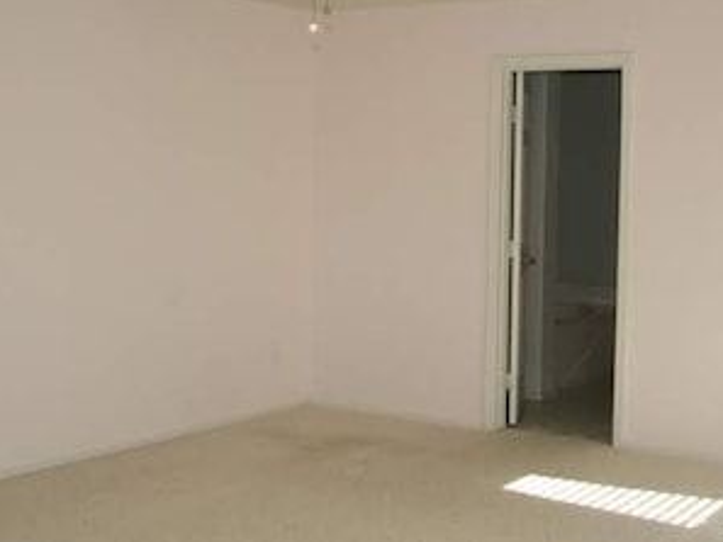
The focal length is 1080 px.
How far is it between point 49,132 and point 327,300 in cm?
225

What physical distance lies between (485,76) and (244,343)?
6.93ft

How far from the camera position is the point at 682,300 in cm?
562

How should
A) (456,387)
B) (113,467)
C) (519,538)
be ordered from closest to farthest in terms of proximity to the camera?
1. (519,538)
2. (113,467)
3. (456,387)

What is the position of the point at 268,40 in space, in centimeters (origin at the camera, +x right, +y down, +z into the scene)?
(-56, -139, 645)

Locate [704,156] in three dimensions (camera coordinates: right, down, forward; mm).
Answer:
(1764, -587, 5488)

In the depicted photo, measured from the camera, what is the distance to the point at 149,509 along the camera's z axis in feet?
15.5

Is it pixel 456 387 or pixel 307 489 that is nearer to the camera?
pixel 307 489

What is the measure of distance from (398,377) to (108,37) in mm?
2631

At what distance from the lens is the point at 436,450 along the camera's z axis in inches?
227

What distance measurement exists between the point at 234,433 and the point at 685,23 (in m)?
3.28

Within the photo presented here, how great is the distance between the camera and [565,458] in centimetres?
563

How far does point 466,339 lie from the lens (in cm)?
633

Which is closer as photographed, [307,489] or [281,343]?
[307,489]

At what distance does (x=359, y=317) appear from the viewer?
674cm

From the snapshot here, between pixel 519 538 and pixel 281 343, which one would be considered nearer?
pixel 519 538

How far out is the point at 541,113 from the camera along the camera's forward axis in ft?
21.8

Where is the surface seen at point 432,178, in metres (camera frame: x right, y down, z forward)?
(0.42, -0.55, 6.36)

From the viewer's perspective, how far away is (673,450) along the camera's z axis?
18.7 ft

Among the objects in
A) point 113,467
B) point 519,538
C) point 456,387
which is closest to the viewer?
point 519,538

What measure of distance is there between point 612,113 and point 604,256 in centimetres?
106

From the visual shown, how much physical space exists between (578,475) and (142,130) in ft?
9.31

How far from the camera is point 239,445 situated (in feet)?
19.1
